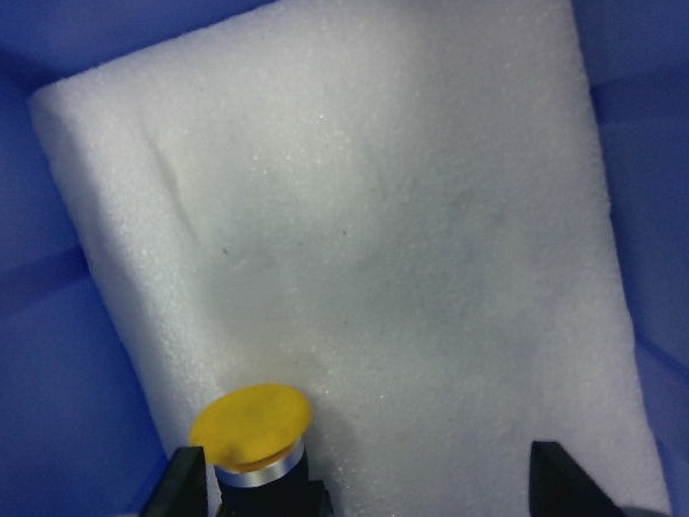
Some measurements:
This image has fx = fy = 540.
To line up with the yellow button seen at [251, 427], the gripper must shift left.
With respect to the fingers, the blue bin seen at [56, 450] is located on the left.
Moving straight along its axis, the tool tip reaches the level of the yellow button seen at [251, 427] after 0.9 cm.
